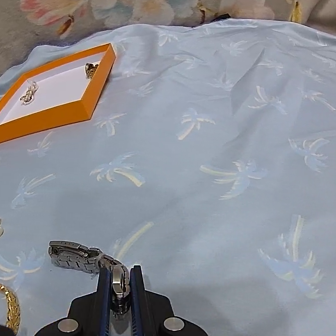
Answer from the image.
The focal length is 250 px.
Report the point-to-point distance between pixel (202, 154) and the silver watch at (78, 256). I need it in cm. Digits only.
12.8
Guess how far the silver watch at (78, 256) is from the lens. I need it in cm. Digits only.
13.9
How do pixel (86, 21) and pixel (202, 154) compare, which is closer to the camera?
pixel (202, 154)
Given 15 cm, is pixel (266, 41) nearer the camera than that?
No.
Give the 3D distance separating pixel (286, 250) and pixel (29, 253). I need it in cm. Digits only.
17.4
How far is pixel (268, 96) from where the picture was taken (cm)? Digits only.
26.3
